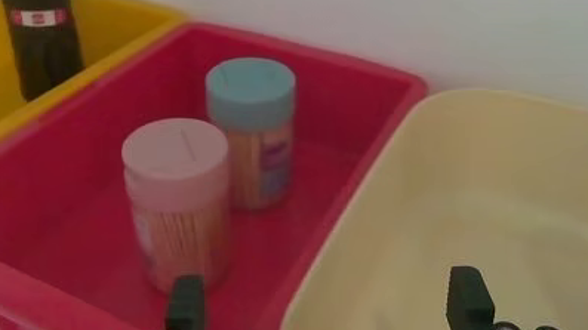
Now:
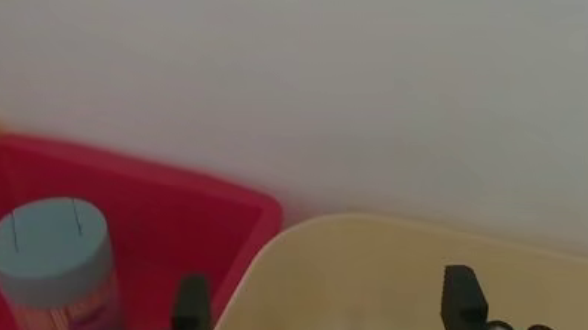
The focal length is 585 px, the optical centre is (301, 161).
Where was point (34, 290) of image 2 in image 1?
[242, 114]
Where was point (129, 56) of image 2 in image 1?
out of view
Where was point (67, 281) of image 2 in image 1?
[266, 111]
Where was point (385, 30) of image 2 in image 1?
out of view
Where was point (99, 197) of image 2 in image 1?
hidden
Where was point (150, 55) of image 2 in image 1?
out of view
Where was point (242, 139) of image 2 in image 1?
[395, 29]
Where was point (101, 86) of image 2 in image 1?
out of view
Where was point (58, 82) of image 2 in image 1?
out of view
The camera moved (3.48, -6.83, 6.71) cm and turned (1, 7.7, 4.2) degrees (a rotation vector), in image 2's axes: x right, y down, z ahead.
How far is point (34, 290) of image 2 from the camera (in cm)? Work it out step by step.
In image 1: (242, 114)
Lens distortion: small
Corrected for the turn = (242, 114) rotated by (-1, -7.7, -4.2) degrees = (158, 131)
Shift in y = 131 - 290 = -159 px
Pixels from centre = 131 - 161 = -30 px
Depth = (focal length × move down - pixels from centre × move ahead) / shift = (585 × (-6.83) - (-30) × 6.71) / (-159) = (-3995.55 - (-201.3)) / (-159) = -3794.25 / (-159) = 23.9 cm
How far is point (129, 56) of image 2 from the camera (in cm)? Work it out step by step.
In image 1: out of view, so can't triangulate
Depth ≈ 30.2 cm
